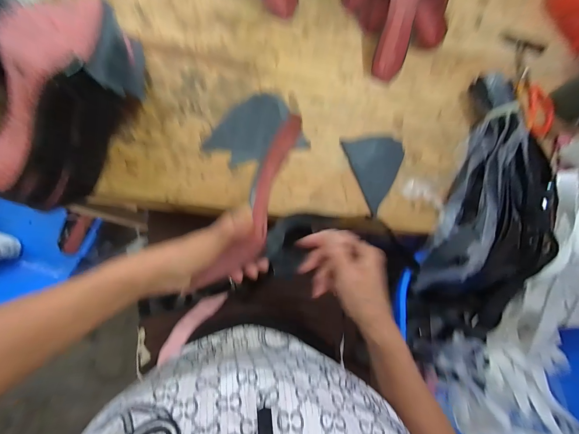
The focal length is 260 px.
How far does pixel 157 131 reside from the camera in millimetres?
399

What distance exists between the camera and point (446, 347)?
1.835ft

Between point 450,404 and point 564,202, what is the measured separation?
48.5cm

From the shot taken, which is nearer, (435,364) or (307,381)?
(307,381)

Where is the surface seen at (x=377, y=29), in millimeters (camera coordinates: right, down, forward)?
(157, -335, 459)

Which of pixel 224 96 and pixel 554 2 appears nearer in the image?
pixel 224 96

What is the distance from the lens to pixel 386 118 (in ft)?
1.507

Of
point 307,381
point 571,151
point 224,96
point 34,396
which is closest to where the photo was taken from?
point 307,381

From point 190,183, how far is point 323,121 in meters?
0.241

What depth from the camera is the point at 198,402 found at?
0.203m

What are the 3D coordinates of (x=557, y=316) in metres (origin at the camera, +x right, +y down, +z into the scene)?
(0.553, 0.206, 0.530)

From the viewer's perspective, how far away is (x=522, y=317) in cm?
56.8

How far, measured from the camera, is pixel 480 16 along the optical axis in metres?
0.527

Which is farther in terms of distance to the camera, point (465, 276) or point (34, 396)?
point (34, 396)

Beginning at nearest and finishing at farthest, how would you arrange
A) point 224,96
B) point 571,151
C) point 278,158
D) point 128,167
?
point 278,158 → point 128,167 → point 224,96 → point 571,151

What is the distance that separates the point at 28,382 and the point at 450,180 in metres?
1.381

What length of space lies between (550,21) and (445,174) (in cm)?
45.4

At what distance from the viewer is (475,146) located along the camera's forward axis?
0.454 m

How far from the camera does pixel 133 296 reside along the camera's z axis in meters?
0.247

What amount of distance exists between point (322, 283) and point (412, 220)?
22.2 centimetres

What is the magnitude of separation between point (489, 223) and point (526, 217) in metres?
0.081

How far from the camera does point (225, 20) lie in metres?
0.442

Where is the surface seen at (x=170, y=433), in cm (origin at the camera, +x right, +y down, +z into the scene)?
(-8.5, 15.4, 18.3)
